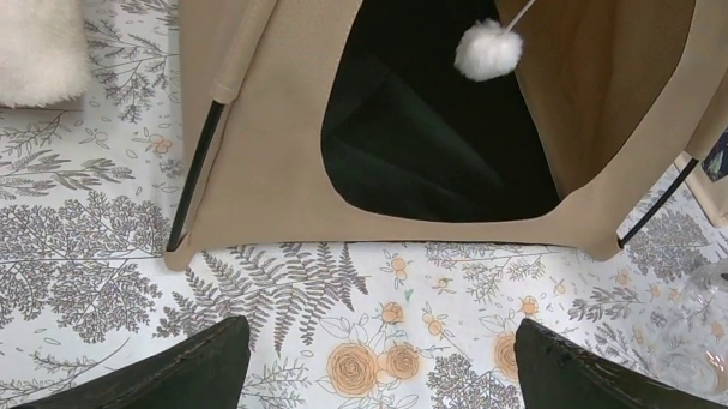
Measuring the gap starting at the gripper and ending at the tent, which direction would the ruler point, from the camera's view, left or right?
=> Left.
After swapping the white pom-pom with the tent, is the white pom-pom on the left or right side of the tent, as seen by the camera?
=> Left.
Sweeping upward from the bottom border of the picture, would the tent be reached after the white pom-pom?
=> No.
